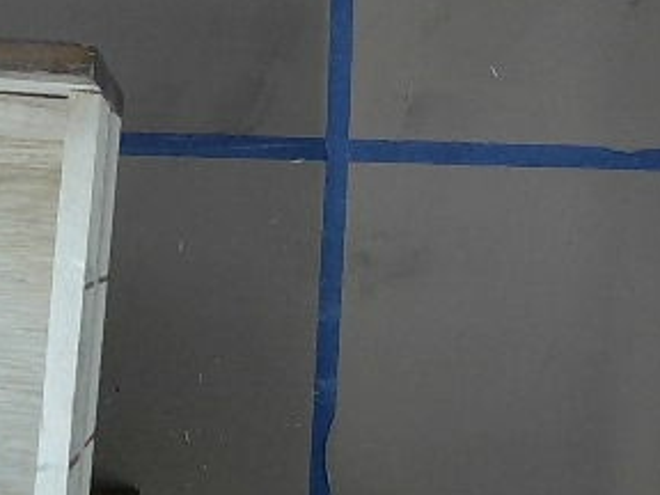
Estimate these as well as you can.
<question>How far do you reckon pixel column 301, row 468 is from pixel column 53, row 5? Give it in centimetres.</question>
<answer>around 22.8 centimeters</answer>
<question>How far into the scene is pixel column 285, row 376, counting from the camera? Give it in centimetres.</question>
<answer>around 47.0 centimeters</answer>
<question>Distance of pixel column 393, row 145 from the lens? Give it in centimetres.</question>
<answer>around 46.0 centimeters</answer>
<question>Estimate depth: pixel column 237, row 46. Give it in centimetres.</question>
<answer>around 44.7 centimeters</answer>
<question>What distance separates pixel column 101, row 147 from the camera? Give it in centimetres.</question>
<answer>around 31.6 centimeters</answer>
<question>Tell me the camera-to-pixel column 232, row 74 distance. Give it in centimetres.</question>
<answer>around 44.9 centimeters</answer>
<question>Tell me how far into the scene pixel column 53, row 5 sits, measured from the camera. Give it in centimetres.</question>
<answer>around 43.7 centimeters</answer>
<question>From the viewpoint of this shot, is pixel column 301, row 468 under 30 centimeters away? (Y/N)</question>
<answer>N</answer>
